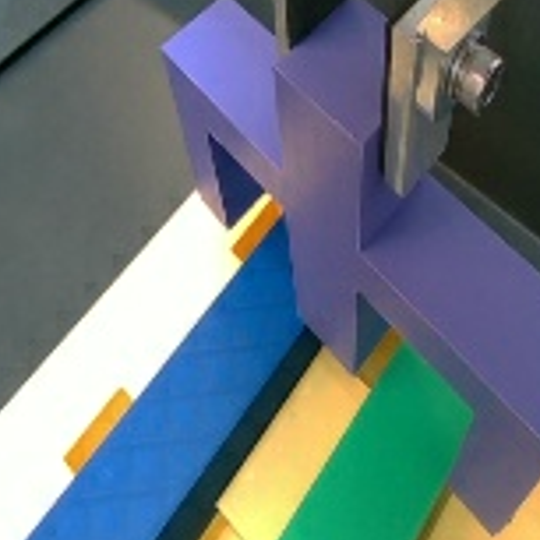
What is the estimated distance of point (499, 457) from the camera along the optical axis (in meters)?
0.16

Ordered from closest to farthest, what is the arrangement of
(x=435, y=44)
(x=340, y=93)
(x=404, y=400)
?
(x=435, y=44)
(x=340, y=93)
(x=404, y=400)

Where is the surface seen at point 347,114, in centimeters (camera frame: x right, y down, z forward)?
(1.9, -2.9, 13.4)

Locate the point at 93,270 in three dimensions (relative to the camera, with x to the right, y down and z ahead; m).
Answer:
(-0.108, -0.001, 0.354)

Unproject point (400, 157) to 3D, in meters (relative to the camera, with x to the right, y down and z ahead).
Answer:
(0.032, -0.020, 0.129)

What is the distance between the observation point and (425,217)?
6.37 inches

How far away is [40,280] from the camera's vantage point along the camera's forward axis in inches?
14.03

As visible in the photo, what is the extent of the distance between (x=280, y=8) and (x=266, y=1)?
278 mm

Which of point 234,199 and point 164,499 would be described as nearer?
point 164,499

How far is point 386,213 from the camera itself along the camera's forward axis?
159mm

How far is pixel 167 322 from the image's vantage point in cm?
26.9

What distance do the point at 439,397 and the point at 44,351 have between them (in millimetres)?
234

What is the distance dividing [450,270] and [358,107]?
0.153 ft

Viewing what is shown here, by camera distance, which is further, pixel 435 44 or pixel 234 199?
pixel 234 199

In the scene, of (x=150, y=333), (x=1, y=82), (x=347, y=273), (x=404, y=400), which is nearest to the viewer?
(x=347, y=273)

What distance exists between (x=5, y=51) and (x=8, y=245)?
136mm

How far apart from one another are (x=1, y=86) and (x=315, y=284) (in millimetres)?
341

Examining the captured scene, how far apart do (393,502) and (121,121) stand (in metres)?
0.29

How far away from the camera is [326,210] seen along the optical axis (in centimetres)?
16.1

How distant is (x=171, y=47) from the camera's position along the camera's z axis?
201 millimetres

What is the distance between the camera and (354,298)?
17.7 centimetres

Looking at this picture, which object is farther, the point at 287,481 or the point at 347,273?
the point at 287,481

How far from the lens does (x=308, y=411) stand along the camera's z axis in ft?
0.79
